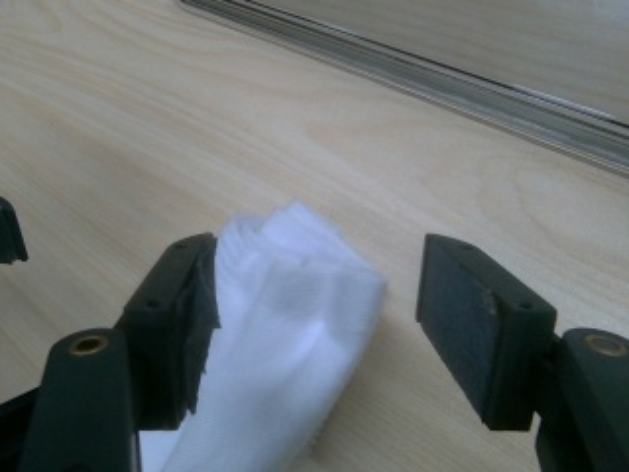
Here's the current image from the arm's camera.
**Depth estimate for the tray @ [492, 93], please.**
Around 7.0 inches

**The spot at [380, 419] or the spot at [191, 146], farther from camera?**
The spot at [191, 146]

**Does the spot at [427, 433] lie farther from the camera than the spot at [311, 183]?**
No

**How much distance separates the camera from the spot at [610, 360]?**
Around 2.6 inches

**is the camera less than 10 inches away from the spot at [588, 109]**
Yes

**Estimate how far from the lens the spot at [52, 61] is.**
Around 10.0 inches

